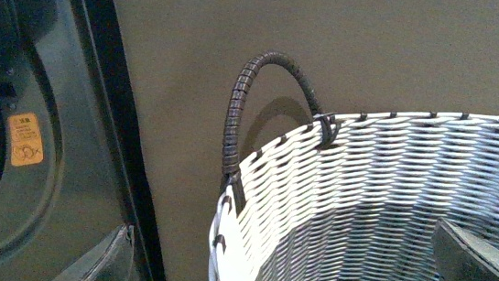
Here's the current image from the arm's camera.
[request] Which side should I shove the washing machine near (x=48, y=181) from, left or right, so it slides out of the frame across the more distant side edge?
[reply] left
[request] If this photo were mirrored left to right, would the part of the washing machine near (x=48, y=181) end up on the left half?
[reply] no
